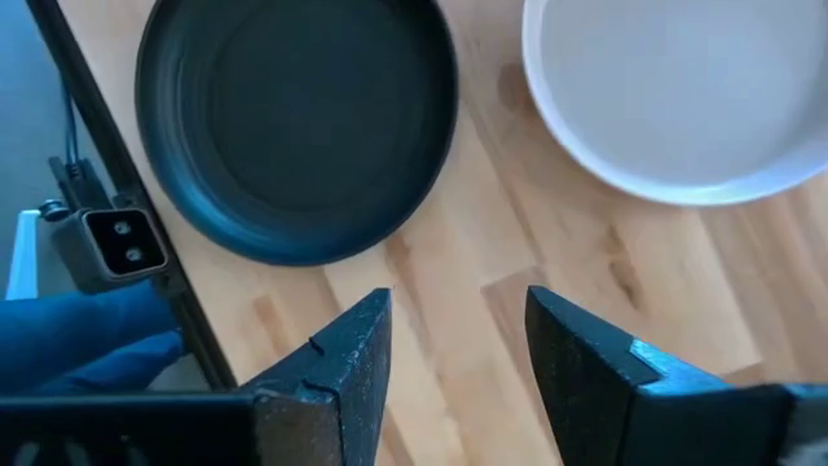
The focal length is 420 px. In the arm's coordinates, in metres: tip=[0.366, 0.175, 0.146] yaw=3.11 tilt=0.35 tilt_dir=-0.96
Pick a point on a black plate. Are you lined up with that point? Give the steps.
Black plate: pixel (298, 123)
Spot straight below the gripper: (491, 244)
Error right in the image ~ -0.120 m
Error up in the image ~ 0.074 m
Image right, in the arm's axes = (cos(yaw), sin(yaw)) = (cos(3.11), sin(3.11)) = (-1.000, 0.032)
Image up, in the arm's axes = (-sin(yaw), cos(yaw)) = (-0.032, -1.000)
Move = error right * image right + error up * image up = -0.120 * (-1.000, 0.032) + 0.074 * (-0.032, -1.000) = (0.118, -0.078) m
Target = tip + move = (0.366, 0.175) + (0.118, -0.078) = (0.484, 0.097) m
Distance to move = sqrt(0.118**2 + (-0.078)**2) = 0.141 m
Lined up (within 0.02 m)? 0.141 >= 0.02, so no
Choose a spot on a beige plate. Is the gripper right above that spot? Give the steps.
Beige plate: pixel (673, 89)
Spot straight below the gripper: (491, 244)
Error right in the image ~ 0.098 m
Error up in the image ~ 0.089 m
Image right, in the arm's axes = (cos(yaw), sin(yaw)) = (cos(3.11), sin(3.11)) = (-1.000, 0.032)
Image up, in the arm's axes = (-sin(yaw), cos(yaw)) = (-0.032, -1.000)
Move = error right * image right + error up * image up = 0.098 * (-1.000, 0.032) + 0.089 * (-0.032, -1.000) = (-0.101, -0.086) m
Target = tip + move = (0.366, 0.175) + (-0.101, -0.086) = (0.265, 0.089) m
Distance to move = sqrt((-0.101)**2 + (-0.086)**2) = 0.133 m
Lined up (within 0.02 m)? 0.133 >= 0.02, so no
